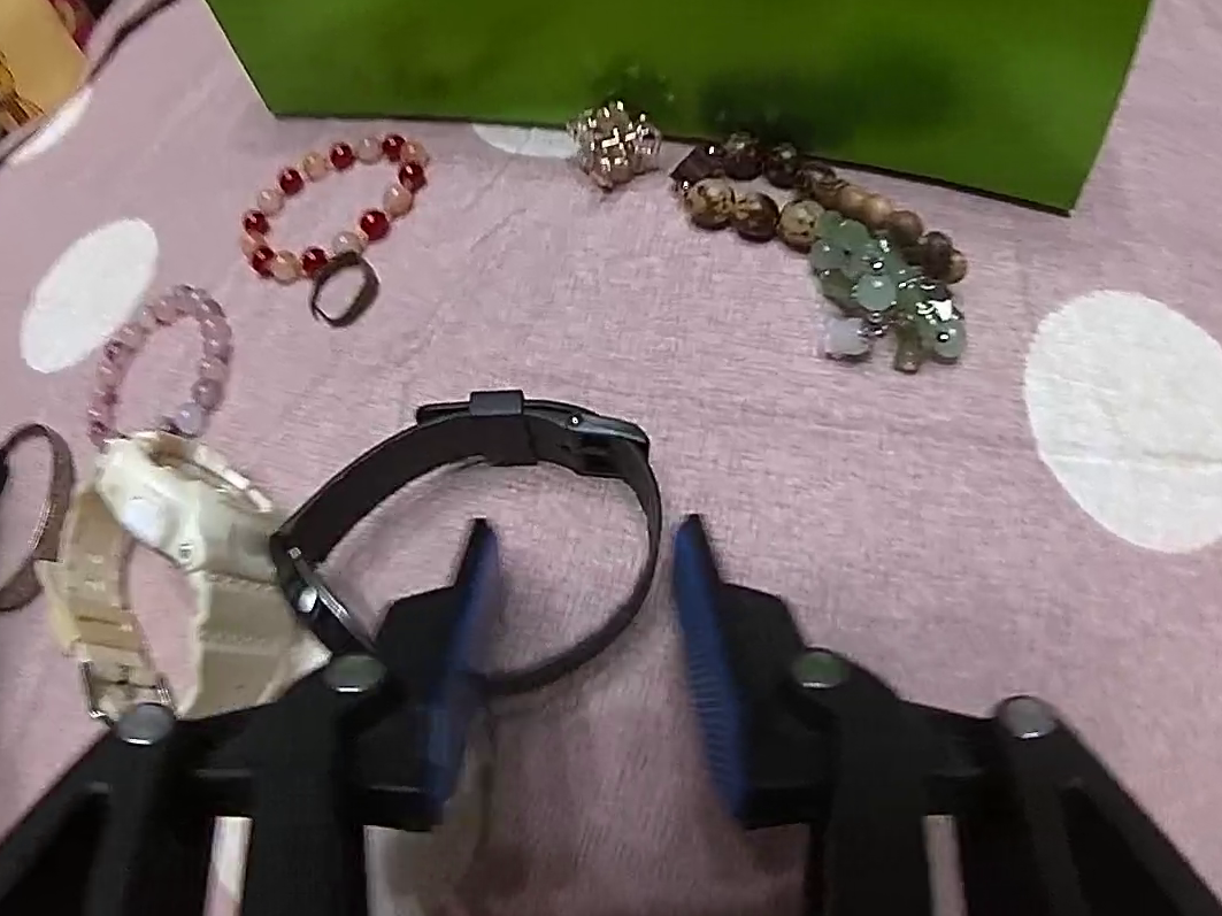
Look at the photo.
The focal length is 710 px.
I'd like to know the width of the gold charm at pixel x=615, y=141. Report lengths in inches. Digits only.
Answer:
0.9
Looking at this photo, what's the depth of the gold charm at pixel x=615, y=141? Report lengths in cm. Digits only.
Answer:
17.9
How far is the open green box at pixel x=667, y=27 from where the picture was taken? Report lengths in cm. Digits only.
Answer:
16.1
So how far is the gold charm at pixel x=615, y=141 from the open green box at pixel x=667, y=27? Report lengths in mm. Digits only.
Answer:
34
